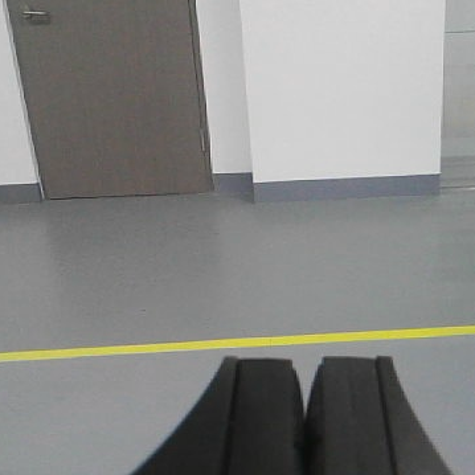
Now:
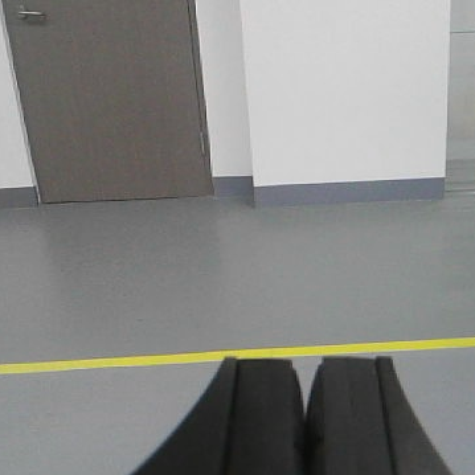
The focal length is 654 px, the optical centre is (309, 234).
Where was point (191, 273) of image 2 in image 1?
[192, 265]
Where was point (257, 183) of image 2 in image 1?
[256, 179]
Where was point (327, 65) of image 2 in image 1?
[325, 64]
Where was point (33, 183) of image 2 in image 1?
[37, 179]
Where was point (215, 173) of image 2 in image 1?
[215, 170]
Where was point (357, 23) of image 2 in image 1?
[354, 22]
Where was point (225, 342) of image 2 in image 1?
[225, 331]
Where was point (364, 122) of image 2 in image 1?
[361, 119]
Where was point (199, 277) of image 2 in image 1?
[200, 269]
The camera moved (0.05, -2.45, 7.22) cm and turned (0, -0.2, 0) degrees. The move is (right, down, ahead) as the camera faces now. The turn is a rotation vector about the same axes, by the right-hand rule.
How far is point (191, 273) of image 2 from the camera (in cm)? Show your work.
In image 1: (192, 265)
Lens distortion: small
Without the rotation = (192, 265) rotated by (0, 0.2, 0) degrees = (194, 265)
Parallax in y = 265 - 273 = -8 px, too small to triangulate
Depth by eye ≈ 254.9 cm
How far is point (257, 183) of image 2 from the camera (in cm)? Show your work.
In image 1: (256, 179)
Lens distortion: small
Without the rotation = (256, 179) rotated by (0, 0.2, 0) degrees = (258, 179)
Parallax in y = 179 - 183 = -4 px, too small to triangulate
Depth by eye ≈ 326.2 cm
